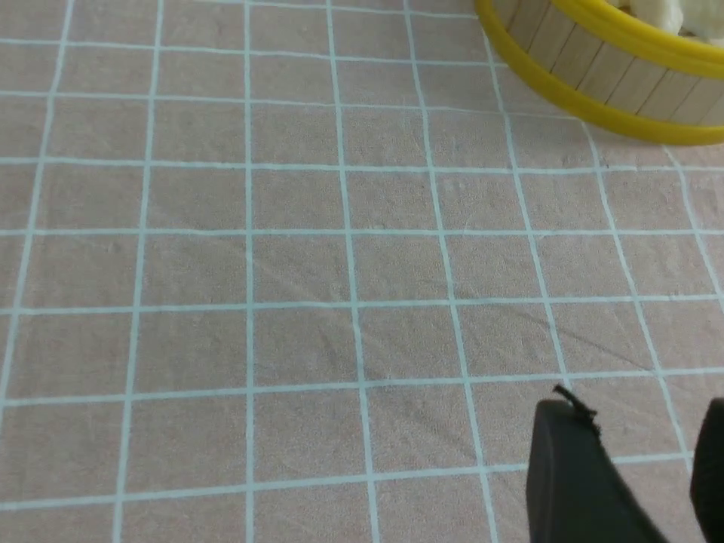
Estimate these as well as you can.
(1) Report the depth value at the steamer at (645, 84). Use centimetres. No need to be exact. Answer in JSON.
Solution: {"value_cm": 36}
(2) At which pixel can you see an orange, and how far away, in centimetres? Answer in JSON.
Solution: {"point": null, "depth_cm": null}
